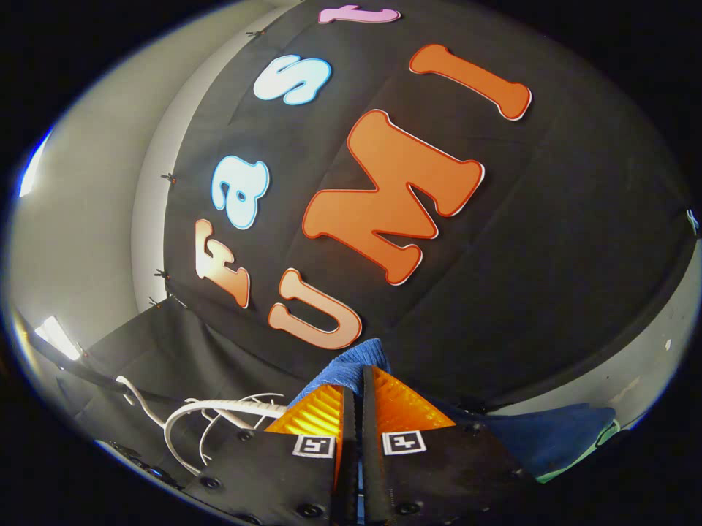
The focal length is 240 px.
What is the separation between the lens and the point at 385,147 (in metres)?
0.45

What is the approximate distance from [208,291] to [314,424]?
0.88m

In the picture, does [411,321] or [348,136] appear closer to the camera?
[348,136]

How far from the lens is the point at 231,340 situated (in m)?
0.82

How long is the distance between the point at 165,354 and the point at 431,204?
4.360 feet

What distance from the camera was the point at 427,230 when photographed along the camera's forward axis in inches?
19.51

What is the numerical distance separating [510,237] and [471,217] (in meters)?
0.12

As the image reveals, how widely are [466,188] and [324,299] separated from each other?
483 millimetres

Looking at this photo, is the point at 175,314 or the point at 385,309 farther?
the point at 175,314

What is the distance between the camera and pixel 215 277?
0.74 meters

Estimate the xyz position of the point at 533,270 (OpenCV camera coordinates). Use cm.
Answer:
(46.6, 1.9, 46.7)

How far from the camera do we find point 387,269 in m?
0.56

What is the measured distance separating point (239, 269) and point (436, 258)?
1.941ft

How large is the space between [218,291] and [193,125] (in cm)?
74.0

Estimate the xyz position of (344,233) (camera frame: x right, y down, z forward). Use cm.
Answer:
(-1.6, -8.0, 55.0)

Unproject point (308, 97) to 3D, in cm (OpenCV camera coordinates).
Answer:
(-10.7, -47.1, 43.9)

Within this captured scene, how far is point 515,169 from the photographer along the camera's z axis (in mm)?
382

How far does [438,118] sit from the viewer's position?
38.7 cm

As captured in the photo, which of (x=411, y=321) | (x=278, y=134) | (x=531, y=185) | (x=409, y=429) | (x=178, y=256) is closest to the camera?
(x=409, y=429)

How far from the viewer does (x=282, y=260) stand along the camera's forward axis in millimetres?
635

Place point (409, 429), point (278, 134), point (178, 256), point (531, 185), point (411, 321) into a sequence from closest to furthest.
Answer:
point (409, 429)
point (531, 185)
point (278, 134)
point (411, 321)
point (178, 256)

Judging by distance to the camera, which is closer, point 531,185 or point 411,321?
point 531,185

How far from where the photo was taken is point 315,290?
63.6 centimetres
